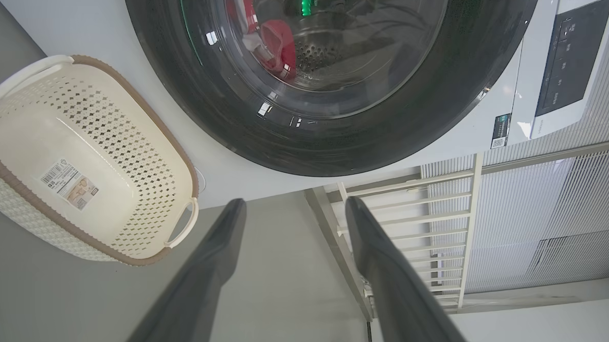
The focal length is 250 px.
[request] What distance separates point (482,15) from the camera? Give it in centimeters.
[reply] Approximately 29.7 cm.
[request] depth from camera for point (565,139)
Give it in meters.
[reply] Approximately 1.397 m.
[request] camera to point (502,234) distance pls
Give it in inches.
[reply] Approximately 77.5 in.
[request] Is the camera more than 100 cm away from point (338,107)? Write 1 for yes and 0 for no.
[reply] 0
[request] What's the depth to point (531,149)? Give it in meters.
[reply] Approximately 1.426 m.
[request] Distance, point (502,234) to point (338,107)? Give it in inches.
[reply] Approximately 88.9 in.
